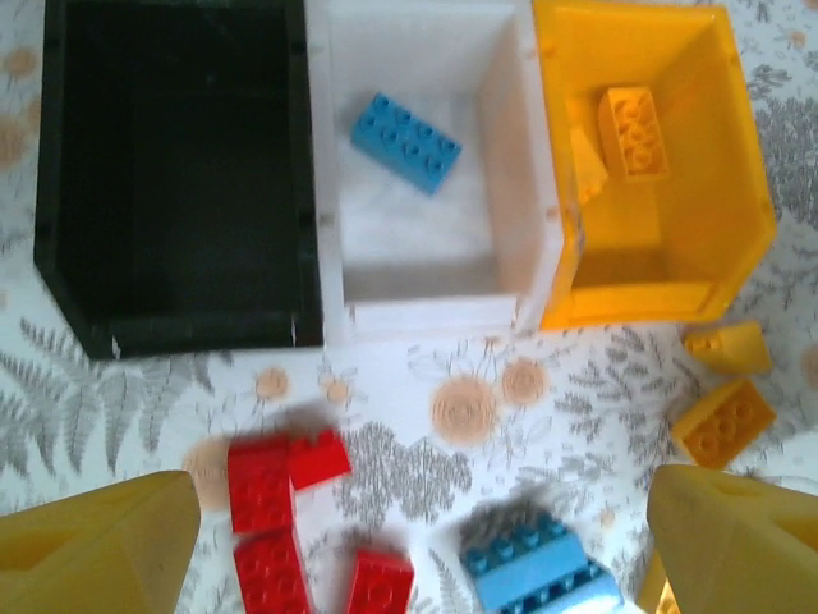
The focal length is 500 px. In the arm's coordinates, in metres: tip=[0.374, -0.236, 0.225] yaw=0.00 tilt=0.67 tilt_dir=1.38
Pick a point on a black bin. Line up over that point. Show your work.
Black bin: at (173, 165)
Where the gripper would land: (367, 436)
Offset right in the image ≈ -0.121 m
Offset up in the image ≈ 0.163 m
Image right, in the arm's axes = (cos(yaw), sin(yaw)) = (cos(0.00), sin(0.00)) = (1.000, 0.000)
Image up, in the arm's axes = (-sin(yaw), cos(yaw)) = (0.000, 1.000)
Move = offset right × image right + offset up × image up = -0.121 × (1.000, 0.000) + 0.163 × (0.000, 1.000) = (-0.121, 0.163) m
Goal = tip + move = (0.374, -0.236) + (-0.121, 0.163) = (0.253, -0.073) m
Distance to move = √((-0.121)² + 0.163²) = 0.203 m
Lined up to begin with (within 0.02 m)? 0.203 ≥ 0.02, so no
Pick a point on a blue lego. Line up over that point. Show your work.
Blue lego: at (536, 569)
Where the gripper would land: (367, 436)
Offset right in the image ≈ 0.089 m
Offset up in the image ≈ -0.070 m
Image right, in the arm's axes = (cos(yaw), sin(yaw)) = (cos(0.00), sin(0.00)) = (1.000, 0.000)
Image up, in the arm's axes = (-sin(yaw), cos(yaw)) = (0.000, 1.000)
Move = offset right × image right + offset up × image up = 0.089 × (1.000, 0.000) + (-0.070) × (0.000, 1.000) = (0.089, -0.070) m
Goal = tip + move = (0.374, -0.236) + (0.089, -0.070) = (0.463, -0.306) m
Distance to move = √(0.089² + (-0.070)²) = 0.113 m
Lined up to begin with (within 0.02 m)? 0.113 ≥ 0.02, so no
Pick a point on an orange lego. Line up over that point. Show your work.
Orange lego: at (632, 129)
Where the gripper would land: (367, 436)
Offset right in the image ≈ 0.171 m
Offset up in the image ≈ 0.195 m
Image right, in the arm's axes = (cos(yaw), sin(yaw)) = (cos(0.00), sin(0.00)) = (1.000, 0.000)
Image up, in the arm's axes = (-sin(yaw), cos(yaw)) = (0.000, 1.000)
Move = offset right × image right + offset up × image up = 0.171 × (1.000, 0.000) + 0.195 × (0.000, 1.000) = (0.171, 0.195) m
Goal = tip + move = (0.374, -0.236) + (0.171, 0.195) = (0.545, -0.041) m
Distance to move = √(0.171² + 0.195²) = 0.259 m
Lined up to begin with (within 0.02 m)? 0.259 ≥ 0.02, so no
